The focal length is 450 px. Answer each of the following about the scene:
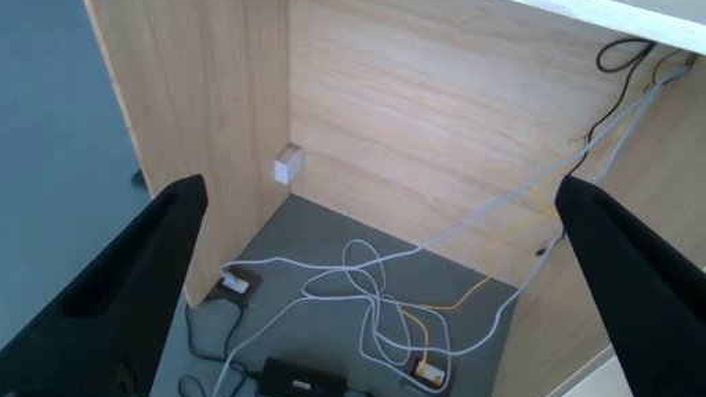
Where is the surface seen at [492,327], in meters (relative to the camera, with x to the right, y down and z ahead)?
(0.362, 0.331, 1.169)

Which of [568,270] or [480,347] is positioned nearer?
[568,270]

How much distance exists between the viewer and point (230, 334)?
1.119 meters

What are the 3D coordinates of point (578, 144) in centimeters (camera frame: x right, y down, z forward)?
(45.4, -10.7, 91.9)

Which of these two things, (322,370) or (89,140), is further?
(89,140)

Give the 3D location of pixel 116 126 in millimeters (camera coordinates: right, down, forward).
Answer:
(-783, -238, 1539)

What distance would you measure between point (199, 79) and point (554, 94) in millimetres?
655

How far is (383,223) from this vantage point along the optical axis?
4.314ft

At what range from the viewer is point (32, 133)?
1499 mm

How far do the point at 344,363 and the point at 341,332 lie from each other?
7.6cm

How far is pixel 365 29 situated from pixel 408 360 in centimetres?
76.2

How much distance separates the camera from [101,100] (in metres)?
1.609

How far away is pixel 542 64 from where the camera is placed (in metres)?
0.849

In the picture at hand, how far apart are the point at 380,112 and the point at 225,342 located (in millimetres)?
660

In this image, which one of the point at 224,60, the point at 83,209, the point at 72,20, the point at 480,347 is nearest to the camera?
the point at 224,60

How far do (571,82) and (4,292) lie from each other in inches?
54.37

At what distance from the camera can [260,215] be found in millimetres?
1260

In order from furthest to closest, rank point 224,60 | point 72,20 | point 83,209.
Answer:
point 72,20
point 83,209
point 224,60

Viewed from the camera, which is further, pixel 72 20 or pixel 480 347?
pixel 72 20

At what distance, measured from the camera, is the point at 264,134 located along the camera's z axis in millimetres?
1101

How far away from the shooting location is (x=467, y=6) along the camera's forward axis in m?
0.840

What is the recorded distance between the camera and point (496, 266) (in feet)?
4.078

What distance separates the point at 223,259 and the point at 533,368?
0.756 m
